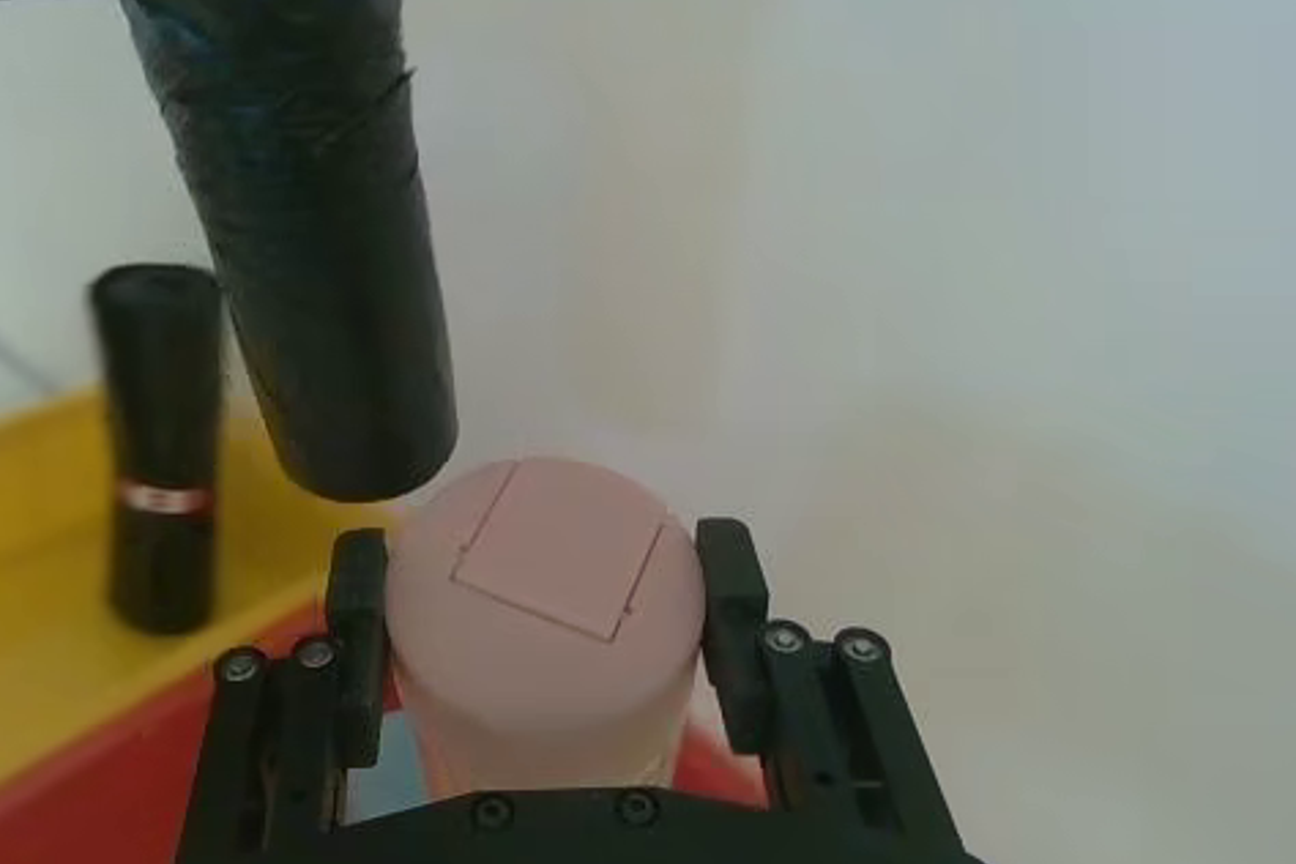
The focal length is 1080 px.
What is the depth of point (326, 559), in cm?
45.6
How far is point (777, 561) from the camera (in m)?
0.347
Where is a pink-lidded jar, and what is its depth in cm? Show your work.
Location: (542, 578)
Opposite edges: (391, 634), (702, 615)
Apparent size = sqrt((702 - 391)^2 + (634 - 615)^2) = 312 px
Physical size: about 4.6 cm
Distance = focal length * physical size / apparent size = 1080 * 4.6 / 312 = 15.9 cm
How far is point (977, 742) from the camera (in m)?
0.319
